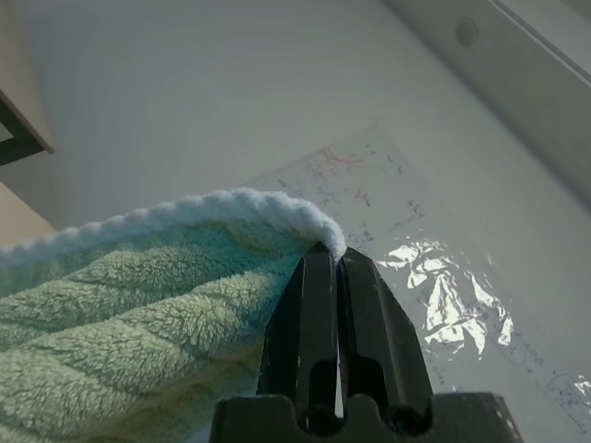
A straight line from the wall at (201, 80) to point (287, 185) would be 2.3 feet long.
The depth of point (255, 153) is 5.4 feet.
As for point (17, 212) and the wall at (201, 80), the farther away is the wall at (201, 80).
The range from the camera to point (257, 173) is 5.3 feet.
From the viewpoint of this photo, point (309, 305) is 0.3 feet away.
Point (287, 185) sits 5.2 feet from the camera.
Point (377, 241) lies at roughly 4.8 feet from the camera.
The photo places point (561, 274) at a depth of 4.7 feet.
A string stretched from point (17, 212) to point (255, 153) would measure 3.1 feet.
